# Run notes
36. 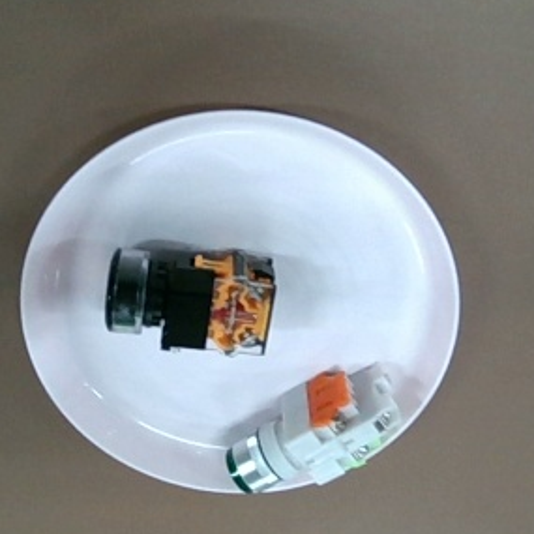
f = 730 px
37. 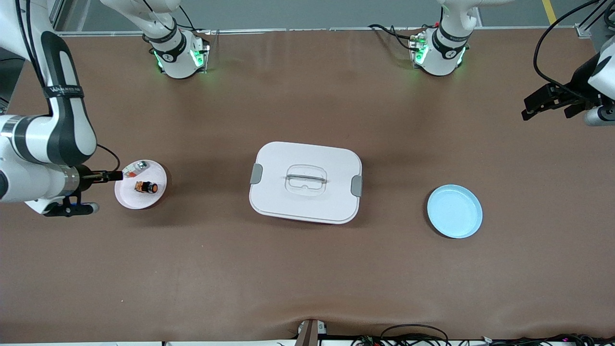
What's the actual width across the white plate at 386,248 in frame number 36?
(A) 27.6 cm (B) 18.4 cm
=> B
